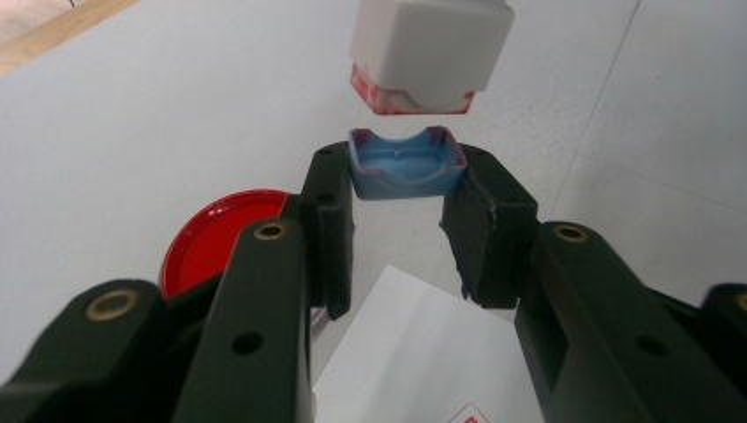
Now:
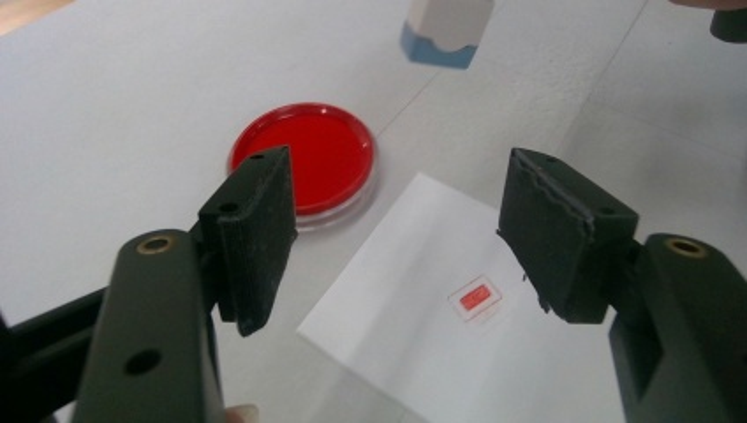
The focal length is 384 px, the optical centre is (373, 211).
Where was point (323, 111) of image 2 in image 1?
[267, 199]
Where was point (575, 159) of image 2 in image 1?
hidden
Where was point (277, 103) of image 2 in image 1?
[223, 187]
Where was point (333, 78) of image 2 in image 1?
[288, 148]
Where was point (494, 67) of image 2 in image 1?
[467, 121]
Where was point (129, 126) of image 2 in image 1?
[52, 227]
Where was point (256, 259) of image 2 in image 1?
on the gripper
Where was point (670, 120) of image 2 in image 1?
[670, 172]
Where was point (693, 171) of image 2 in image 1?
[705, 237]
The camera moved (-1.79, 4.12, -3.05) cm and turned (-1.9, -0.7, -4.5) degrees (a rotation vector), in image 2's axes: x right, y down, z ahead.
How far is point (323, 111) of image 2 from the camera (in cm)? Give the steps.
Match in image 1: (267, 199)
Lens distortion: small
With the camera's turn undone = (267, 199) rotated by (1.9, 0.7, 4.5) degrees = (274, 178)
Parallax in y = 178 - 111 = 67 px
Pixels from centre = 178 - 211 = -33 px
Depth = (focal length * move down - pixels from centre * move ahead) / parallax = (384 * 4.12 - (-33) * (-3.05)) / 67 = (1582.08 - 100.65) / 67 = 1481.43 / 67 = 22.1 cm
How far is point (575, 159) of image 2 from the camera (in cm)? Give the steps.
Match in image 1: hidden, so can't triangulate
Estimated depth: about 21.7 cm
